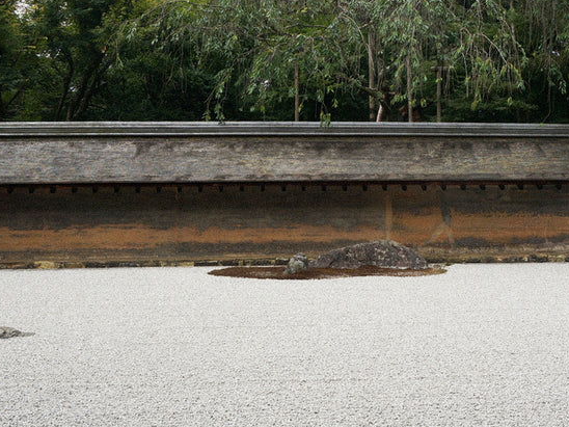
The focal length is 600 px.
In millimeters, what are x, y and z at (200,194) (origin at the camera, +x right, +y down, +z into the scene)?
(-1605, -349, 11877)

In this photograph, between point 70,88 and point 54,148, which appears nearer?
point 54,148

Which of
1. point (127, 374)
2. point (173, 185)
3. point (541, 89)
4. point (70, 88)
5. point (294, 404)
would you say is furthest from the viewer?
point (70, 88)

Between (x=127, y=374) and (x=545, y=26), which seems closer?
(x=127, y=374)

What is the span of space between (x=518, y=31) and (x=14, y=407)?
1408cm

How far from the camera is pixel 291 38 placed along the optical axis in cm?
1272

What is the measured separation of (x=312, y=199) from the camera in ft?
38.9

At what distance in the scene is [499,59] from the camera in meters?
13.5

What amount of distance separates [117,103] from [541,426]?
17480mm

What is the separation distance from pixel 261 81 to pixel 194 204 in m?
4.82

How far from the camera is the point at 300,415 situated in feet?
10.6

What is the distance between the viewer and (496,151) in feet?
39.7

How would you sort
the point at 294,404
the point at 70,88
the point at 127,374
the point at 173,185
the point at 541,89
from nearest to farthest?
1. the point at 294,404
2. the point at 127,374
3. the point at 173,185
4. the point at 541,89
5. the point at 70,88

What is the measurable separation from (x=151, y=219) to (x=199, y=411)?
880 cm

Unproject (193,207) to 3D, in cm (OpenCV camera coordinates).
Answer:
(-174, -11, 1186)

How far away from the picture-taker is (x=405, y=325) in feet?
18.2

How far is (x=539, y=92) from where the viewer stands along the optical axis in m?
16.1

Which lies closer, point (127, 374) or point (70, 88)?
point (127, 374)

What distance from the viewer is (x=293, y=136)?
40.5ft

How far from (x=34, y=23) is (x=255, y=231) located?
1062 cm

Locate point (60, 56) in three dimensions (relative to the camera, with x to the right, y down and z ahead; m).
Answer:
(-6.48, -4.54, 18.31)

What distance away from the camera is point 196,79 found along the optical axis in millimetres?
17688

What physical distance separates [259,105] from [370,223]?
4.06 meters
